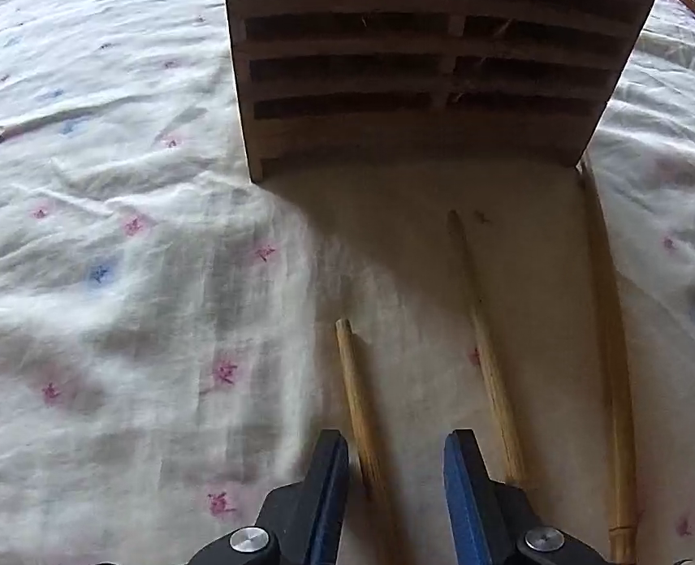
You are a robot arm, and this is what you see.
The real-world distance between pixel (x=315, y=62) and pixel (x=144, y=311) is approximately 9.4 cm.
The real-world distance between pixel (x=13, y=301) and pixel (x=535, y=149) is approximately 21.0 cm.
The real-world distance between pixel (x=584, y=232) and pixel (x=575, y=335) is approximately 5.0 cm.
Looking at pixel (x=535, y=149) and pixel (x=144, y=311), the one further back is pixel (x=535, y=149).
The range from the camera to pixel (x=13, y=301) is 14.8 cm.
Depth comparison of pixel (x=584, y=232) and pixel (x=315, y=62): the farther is pixel (x=584, y=232).
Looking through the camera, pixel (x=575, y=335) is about 14.9 cm away.
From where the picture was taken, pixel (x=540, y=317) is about 15.3 cm away.
